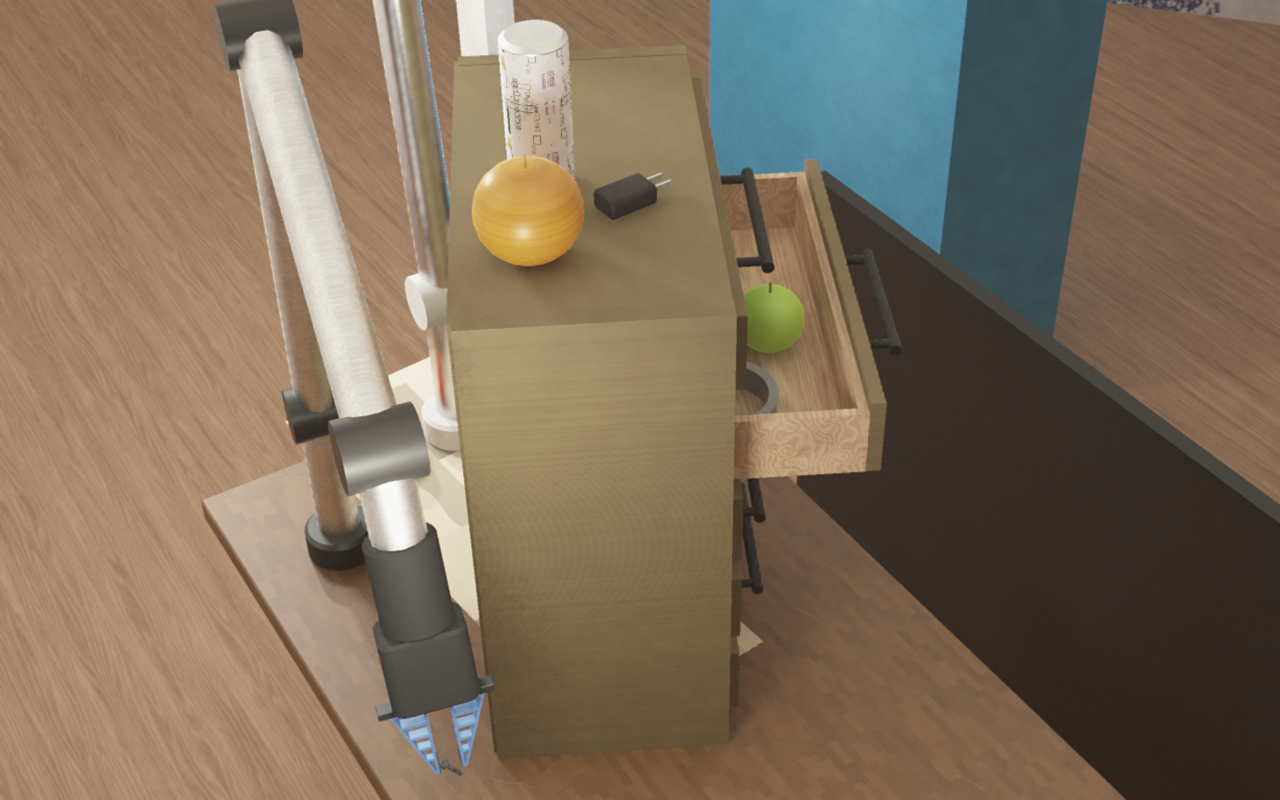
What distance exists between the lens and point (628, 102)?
1.50 meters

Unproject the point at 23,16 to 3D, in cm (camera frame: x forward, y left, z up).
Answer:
(419.0, 149.1, 92.7)

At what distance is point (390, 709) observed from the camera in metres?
1.28

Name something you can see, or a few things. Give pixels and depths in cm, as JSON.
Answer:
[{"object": "can", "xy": [537, 92], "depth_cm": 131.6}]

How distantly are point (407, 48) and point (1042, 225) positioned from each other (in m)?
1.51

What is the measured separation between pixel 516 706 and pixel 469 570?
256 mm

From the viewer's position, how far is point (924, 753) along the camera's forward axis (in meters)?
1.54

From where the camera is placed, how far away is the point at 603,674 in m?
1.49

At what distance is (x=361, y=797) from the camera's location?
2.35 metres

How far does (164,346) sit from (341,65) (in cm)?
107.2

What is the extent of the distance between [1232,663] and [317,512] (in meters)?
0.92

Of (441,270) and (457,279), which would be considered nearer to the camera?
(457,279)

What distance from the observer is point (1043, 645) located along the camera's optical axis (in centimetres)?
199.4

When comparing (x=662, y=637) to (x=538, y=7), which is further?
(x=538, y=7)

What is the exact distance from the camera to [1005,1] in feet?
8.24

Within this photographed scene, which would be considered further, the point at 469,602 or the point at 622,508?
the point at 469,602

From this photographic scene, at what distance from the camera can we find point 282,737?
95.73 inches

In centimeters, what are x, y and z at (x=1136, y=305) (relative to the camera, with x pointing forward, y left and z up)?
(318.5, -91.3, 17.4)
